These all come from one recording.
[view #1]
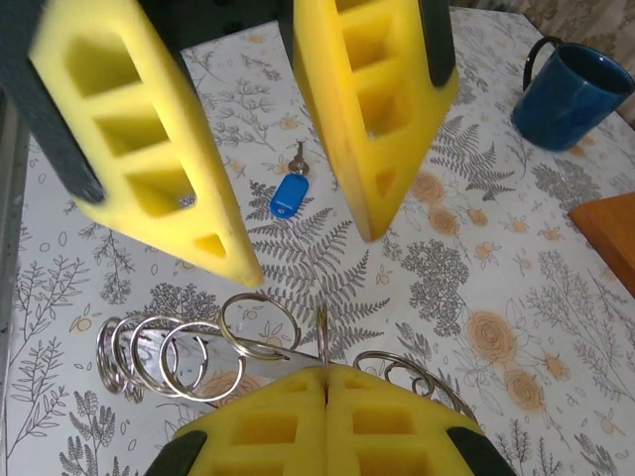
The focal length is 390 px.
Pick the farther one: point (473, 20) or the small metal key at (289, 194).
point (473, 20)
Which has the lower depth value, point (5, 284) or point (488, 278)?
point (5, 284)
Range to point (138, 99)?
0.068 meters
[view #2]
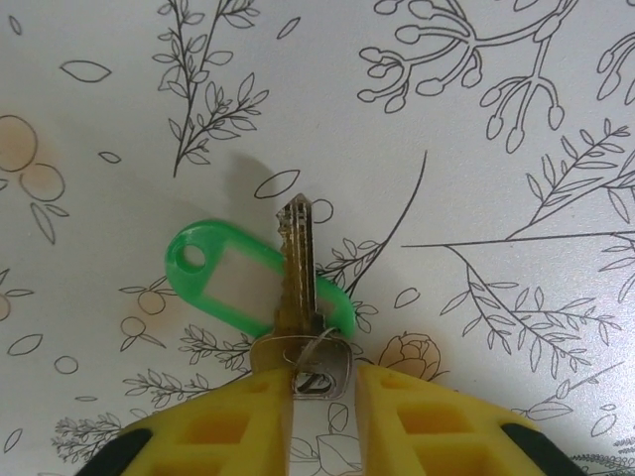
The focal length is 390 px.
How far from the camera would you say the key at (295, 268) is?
0.090 meters
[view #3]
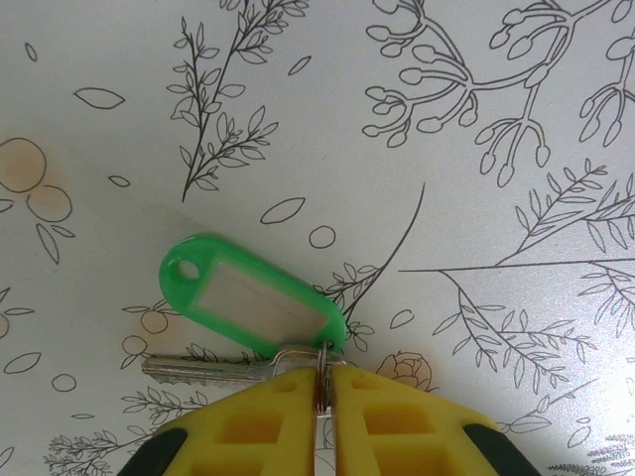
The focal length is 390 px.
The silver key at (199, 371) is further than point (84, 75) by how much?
0.023 meters
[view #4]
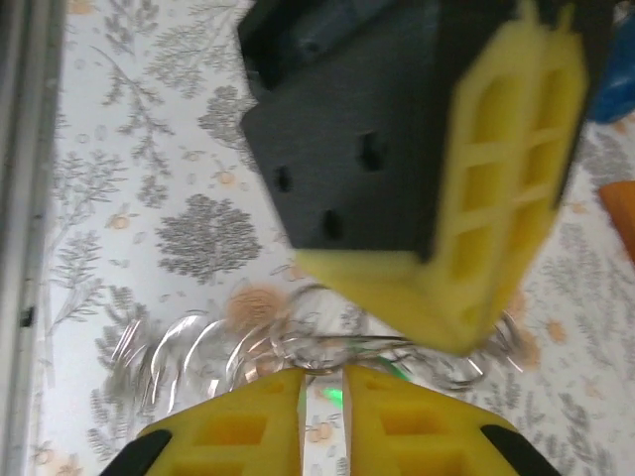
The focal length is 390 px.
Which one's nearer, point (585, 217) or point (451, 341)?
point (451, 341)
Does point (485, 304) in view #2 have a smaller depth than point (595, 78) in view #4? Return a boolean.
false
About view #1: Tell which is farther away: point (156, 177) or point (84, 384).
point (84, 384)
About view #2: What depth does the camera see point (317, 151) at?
0.084 meters
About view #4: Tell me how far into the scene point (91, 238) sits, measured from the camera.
0.222 meters
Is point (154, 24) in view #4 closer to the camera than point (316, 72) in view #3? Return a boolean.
false
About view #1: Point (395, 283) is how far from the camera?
0.298 meters
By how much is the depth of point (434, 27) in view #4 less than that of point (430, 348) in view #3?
0.058 meters
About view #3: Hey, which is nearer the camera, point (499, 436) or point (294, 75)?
point (499, 436)
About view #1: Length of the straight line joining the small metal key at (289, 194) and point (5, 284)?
0.197 meters
